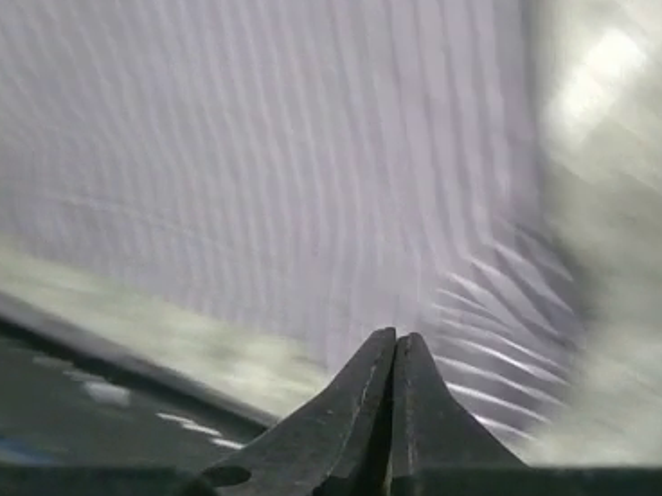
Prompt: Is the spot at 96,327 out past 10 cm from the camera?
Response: yes

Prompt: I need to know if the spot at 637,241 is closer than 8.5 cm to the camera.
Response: no

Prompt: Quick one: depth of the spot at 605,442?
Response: Looks like 19.6 cm.

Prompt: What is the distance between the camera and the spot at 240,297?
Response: About 23.7 cm.

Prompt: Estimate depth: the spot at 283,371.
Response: Its depth is about 24.2 cm.

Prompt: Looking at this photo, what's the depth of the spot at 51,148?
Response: 24.9 cm from the camera.

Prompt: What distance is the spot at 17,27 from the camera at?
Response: I'd say 23.4 cm.

